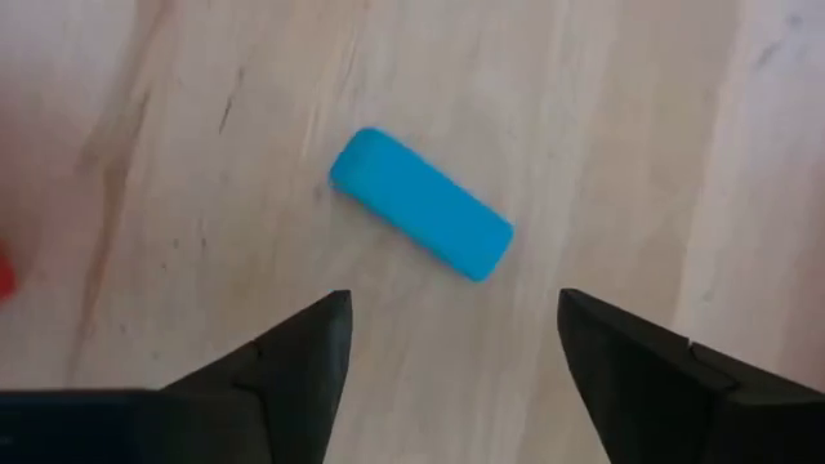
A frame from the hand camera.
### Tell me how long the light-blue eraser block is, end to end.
Roughly 2.4 inches.

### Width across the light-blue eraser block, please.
Probably around 0.9 inches.

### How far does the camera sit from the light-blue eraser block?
I'd estimate 5.1 inches.

